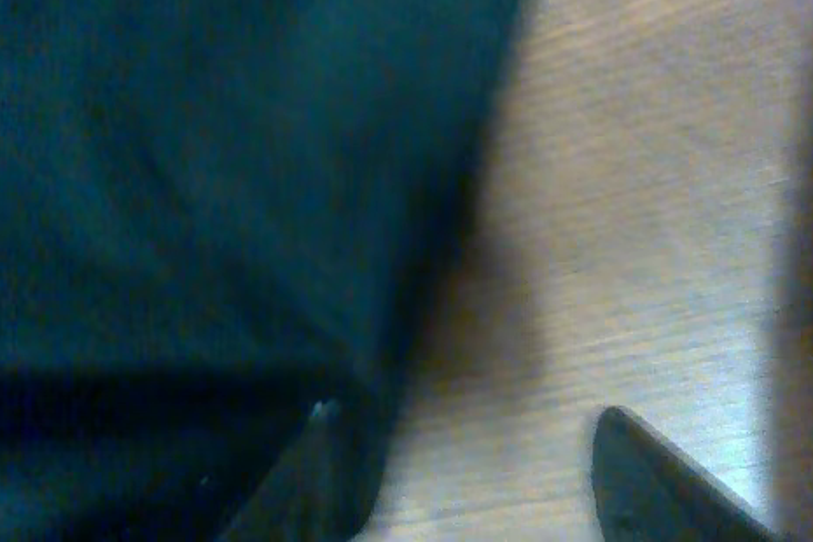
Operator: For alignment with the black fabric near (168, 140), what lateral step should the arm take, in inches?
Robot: Left: 2.7 inches.
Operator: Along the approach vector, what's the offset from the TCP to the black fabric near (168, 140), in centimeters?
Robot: 5.5 centimeters.
